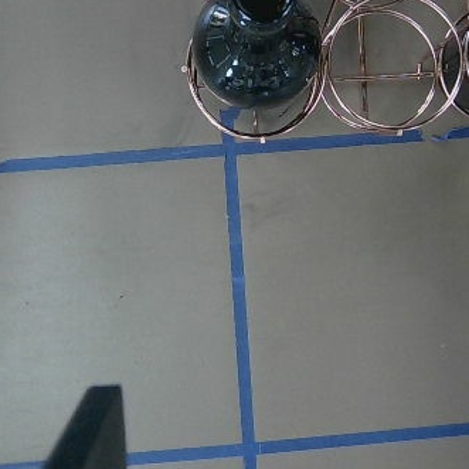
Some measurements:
Question: Robot self-check: advance 8 centimetres in gripper direction; still short of the bottle at pixel (257,36)?
Answer: yes

Question: Is the bottle at pixel (257,36) further left than the gripper is?
Answer: yes

